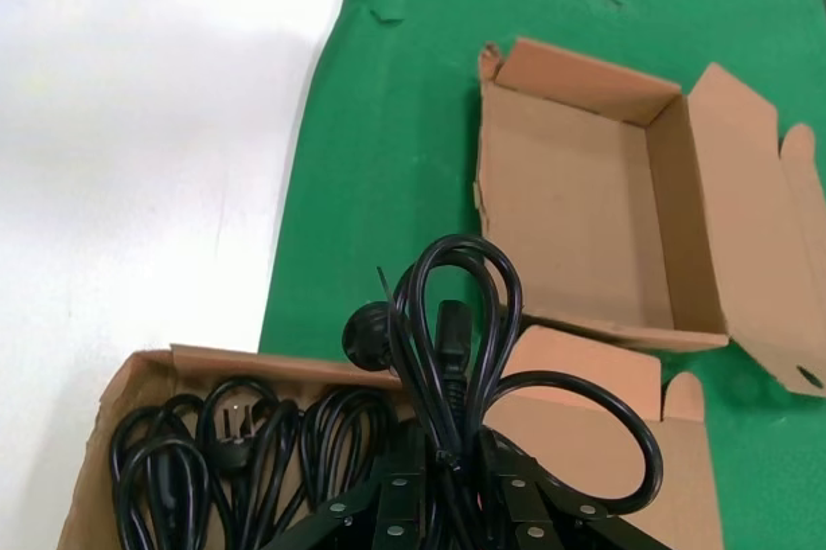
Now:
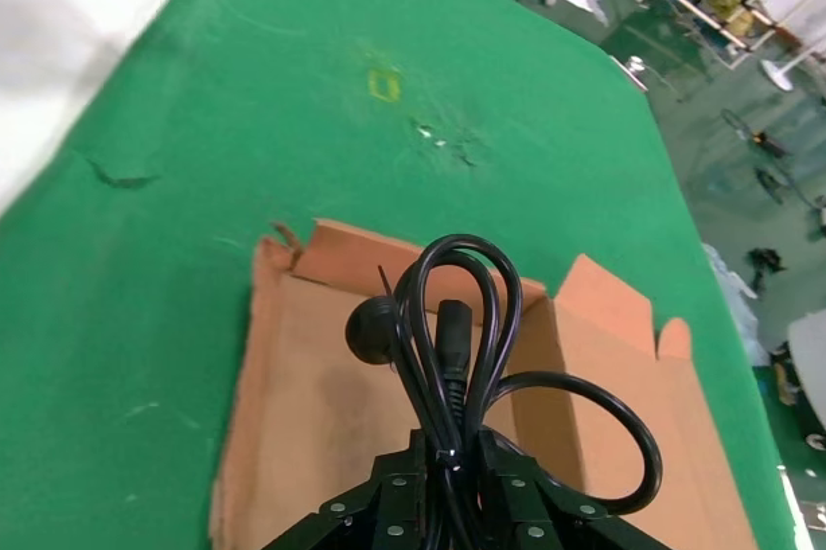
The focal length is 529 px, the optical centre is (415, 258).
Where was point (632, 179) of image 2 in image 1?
[772, 9]
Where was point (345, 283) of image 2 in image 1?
[531, 87]
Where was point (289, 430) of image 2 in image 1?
[504, 175]
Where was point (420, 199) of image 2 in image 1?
[578, 31]
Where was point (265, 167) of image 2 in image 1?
[467, 11]
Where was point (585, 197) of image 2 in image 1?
[722, 26]
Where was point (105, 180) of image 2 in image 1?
[377, 22]
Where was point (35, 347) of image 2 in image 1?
[361, 119]
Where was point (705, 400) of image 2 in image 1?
[822, 189]
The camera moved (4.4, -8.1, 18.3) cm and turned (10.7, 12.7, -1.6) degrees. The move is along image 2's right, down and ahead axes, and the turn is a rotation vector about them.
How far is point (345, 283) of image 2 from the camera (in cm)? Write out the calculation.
In image 1: (531, 87)
Lens distortion: small
Corrected for the turn = (531, 87) rotated by (-10.7, -12.7, 1.6) degrees = (413, 196)
Disparity in y = 196 - 283 = -87 px
Pixels from centre = 196 - 258 = -62 px
Depth = (focal length * move down - pixels from centre * move ahead) / disparity = (529 * (-8.1) - (-62) * 18.3) / (-87) = (-4284.9 - (-1134.6)) / (-87) = -3150.3 / (-87) = 36.2 cm
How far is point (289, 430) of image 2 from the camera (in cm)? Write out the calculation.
In image 1: (504, 175)
Lens distortion: small
Corrected for the turn = (504, 175) rotated by (-10.7, -12.7, 1.6) degrees = (386, 276)
Disparity in y = 276 - 430 = -154 px
Pixels from centre = 276 - 258 = 18 px
Depth = (focal length * move down - pixels from centre * move ahead) / disparity = (529 * (-8.1) - 18 * 18.3) / (-154) = (-4284.9 - 329.4) / (-154) = -4614.3 / (-154) = 30.0 cm
